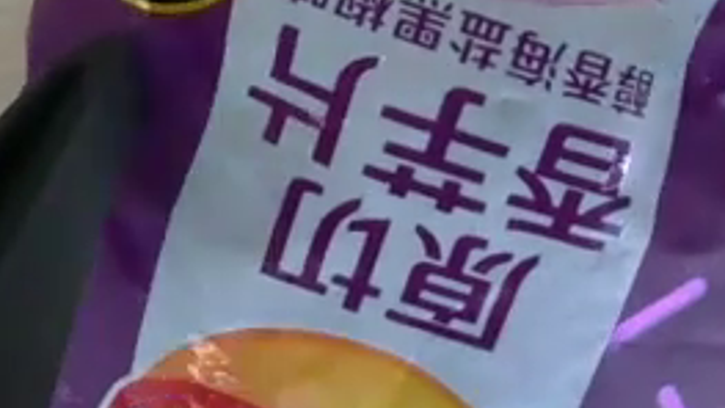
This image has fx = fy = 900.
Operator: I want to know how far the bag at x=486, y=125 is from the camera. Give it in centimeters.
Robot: Around 12.3 cm
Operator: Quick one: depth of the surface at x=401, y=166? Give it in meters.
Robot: Around 0.125 m
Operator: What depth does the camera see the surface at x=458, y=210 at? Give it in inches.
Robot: Around 5.0 in
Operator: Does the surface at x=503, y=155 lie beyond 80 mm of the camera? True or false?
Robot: True
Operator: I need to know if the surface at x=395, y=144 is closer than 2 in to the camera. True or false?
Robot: False
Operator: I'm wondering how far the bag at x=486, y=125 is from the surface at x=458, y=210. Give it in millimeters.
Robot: Around 13 mm
